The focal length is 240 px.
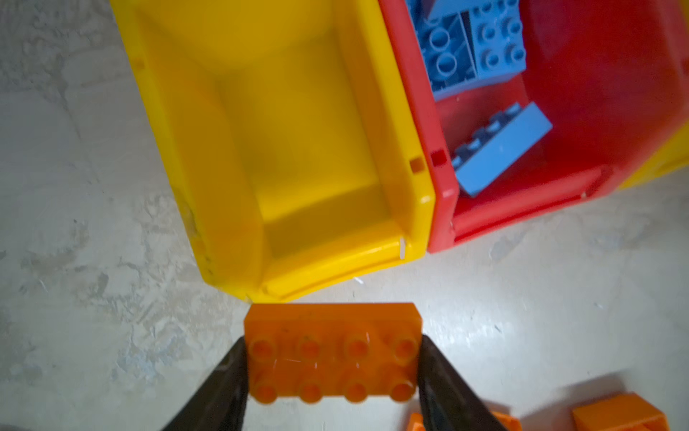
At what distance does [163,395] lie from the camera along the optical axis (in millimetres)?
214

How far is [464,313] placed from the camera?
19.5cm

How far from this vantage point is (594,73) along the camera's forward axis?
133 mm

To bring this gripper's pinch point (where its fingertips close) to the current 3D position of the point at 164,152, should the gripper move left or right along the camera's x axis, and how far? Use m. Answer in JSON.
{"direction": "left", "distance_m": 0.081}

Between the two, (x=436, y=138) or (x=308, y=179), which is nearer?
(x=436, y=138)

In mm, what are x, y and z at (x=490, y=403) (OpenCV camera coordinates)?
(132, 151, 199)

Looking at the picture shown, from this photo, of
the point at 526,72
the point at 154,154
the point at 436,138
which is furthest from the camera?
the point at 154,154

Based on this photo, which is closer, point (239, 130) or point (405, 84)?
point (405, 84)

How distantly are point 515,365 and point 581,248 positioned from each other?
101 millimetres

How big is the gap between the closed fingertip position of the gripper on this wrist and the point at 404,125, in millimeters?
95

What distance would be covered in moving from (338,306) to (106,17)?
0.917ft

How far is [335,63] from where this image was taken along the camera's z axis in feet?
0.60

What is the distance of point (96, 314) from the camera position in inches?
8.38

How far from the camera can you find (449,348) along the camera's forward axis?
19.8 cm

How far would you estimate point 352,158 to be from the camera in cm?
18.8

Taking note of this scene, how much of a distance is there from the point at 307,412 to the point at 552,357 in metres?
0.21

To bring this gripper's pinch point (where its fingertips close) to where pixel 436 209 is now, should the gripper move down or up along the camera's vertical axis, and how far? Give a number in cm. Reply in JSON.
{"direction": "up", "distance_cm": 5.0}

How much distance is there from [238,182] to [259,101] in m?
0.06

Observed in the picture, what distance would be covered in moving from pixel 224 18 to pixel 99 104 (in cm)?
14.6

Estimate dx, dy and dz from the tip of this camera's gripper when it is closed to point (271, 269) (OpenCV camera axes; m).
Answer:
(-0.041, -0.010, 0.078)

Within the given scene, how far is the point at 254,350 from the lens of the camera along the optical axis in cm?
8.6

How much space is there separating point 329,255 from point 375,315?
0.07 m

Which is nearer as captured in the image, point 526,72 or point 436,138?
point 436,138

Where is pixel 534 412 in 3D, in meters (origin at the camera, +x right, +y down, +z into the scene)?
(0.166, 0.157, 0.197)

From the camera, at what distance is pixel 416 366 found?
8.9 cm

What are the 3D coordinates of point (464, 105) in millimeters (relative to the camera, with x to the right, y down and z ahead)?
(101, -72, 183)

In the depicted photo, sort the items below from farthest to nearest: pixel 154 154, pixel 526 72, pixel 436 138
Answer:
pixel 154 154, pixel 526 72, pixel 436 138
